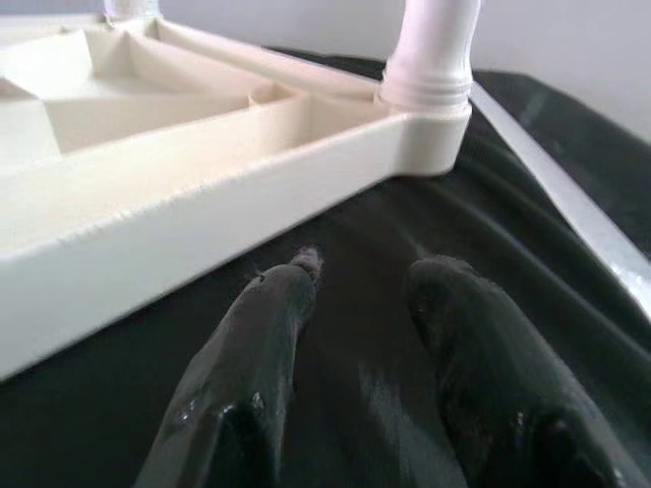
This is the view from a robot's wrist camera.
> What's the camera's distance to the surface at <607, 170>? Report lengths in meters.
0.261 meters
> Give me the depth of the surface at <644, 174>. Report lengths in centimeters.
26.1 centimeters
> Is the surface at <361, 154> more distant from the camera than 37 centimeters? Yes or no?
no
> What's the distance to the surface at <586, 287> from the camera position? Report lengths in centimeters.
15.8 centimeters
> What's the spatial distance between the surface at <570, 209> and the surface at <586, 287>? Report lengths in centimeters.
6.8 centimeters
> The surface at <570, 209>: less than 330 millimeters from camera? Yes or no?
yes
